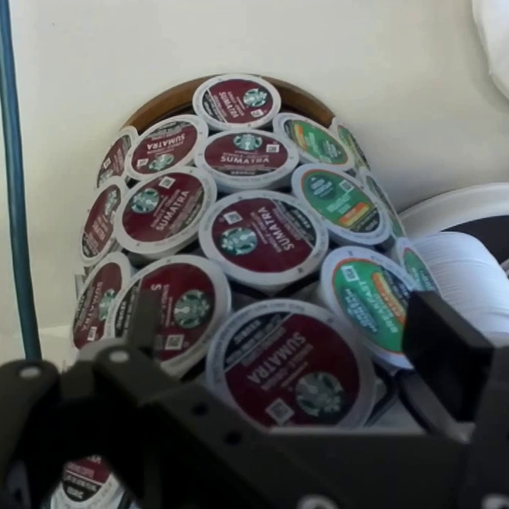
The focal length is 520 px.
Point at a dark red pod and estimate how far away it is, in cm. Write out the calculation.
Position in the image: (292, 371)
Edge pixels: (206, 364), (372, 363)
Size in the image = sqrt((372 - 206)^2 + (364 - 363)^2) = 166 px
Real size: about 5.1 cm
Depth = focal length * real size / size in the image = 520 * 5.1 / 166 = 16.0 cm
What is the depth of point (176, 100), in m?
0.335
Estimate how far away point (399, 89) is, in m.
0.350
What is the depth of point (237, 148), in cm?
25.9
